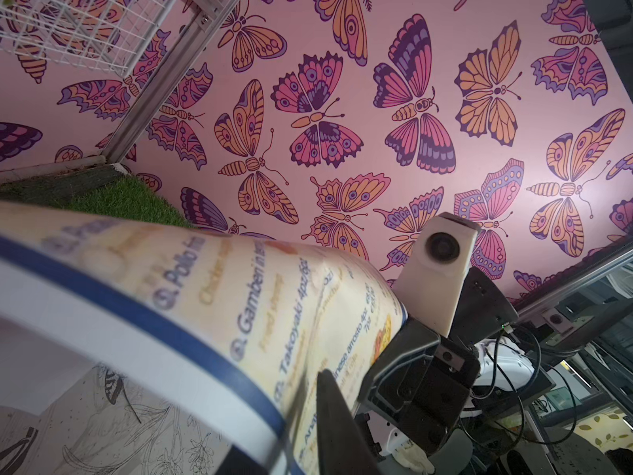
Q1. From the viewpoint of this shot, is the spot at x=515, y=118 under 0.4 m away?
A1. No.

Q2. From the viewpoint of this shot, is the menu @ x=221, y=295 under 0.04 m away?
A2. No.

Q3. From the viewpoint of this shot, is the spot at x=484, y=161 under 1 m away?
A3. Yes.

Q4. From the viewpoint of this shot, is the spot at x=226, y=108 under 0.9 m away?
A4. Yes.

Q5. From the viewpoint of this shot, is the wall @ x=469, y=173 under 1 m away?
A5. Yes.

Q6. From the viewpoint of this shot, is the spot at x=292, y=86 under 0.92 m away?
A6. Yes.

